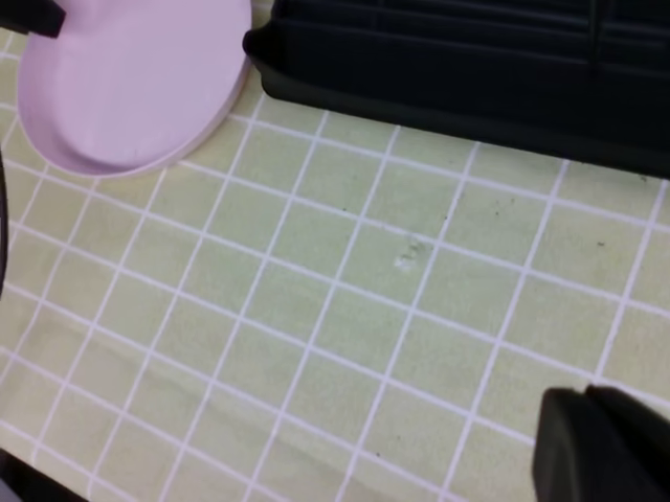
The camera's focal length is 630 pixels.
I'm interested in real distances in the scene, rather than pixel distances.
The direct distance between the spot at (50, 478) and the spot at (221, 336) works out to 143 mm.
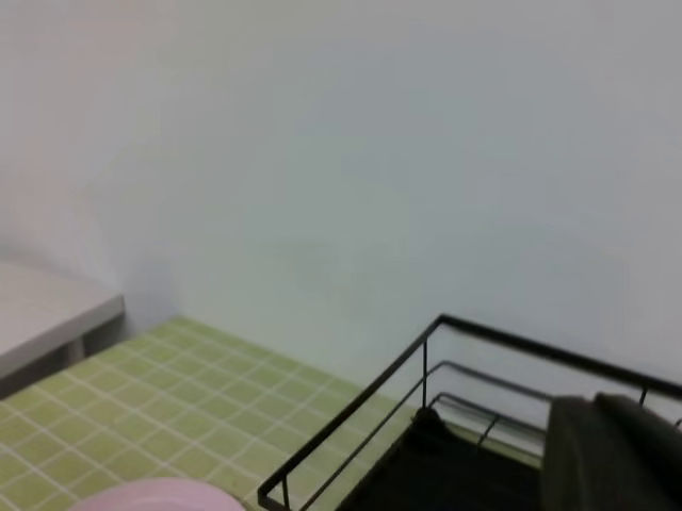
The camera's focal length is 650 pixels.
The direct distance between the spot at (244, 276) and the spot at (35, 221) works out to 428 mm.
